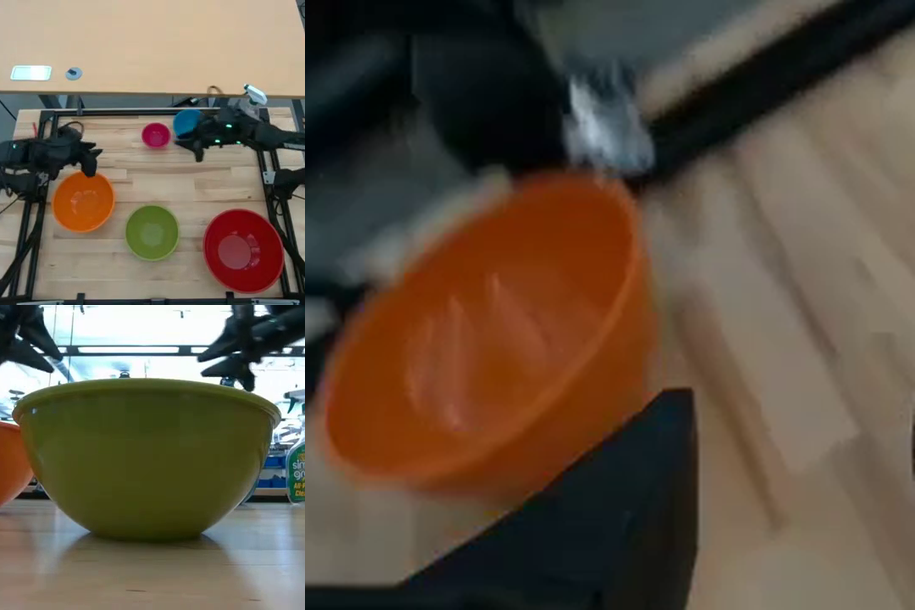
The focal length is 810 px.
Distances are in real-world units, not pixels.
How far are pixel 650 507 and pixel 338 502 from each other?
584 millimetres

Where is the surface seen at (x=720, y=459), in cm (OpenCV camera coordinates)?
(6.2, 8.6, 44.1)

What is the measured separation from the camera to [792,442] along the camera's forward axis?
16.58 inches

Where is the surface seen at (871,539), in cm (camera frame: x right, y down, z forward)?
(12.2, 10.9, 36.1)

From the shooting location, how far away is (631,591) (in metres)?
0.067

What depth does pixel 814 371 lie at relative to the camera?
1.456 feet

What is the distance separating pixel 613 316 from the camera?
1.327 ft

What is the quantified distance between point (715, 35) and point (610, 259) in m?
0.383

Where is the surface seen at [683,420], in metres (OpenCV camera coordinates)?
(0.009, 0.013, 0.094)

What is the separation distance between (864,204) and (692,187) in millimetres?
161

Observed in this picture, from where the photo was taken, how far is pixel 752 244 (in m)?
0.546

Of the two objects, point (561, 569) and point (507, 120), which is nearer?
point (561, 569)

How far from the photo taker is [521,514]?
0.072 metres

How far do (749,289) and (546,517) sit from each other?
460mm

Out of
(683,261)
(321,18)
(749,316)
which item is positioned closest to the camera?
(321,18)

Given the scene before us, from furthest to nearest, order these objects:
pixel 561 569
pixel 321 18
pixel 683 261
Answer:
pixel 683 261, pixel 321 18, pixel 561 569

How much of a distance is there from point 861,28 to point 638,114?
0.684 ft

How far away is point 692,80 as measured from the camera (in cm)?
74.0

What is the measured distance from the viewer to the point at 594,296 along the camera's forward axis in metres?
0.517

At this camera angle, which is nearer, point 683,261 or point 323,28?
point 323,28

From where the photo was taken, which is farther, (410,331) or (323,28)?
(410,331)

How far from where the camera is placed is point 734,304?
516 millimetres

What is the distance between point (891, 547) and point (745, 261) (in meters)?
0.235
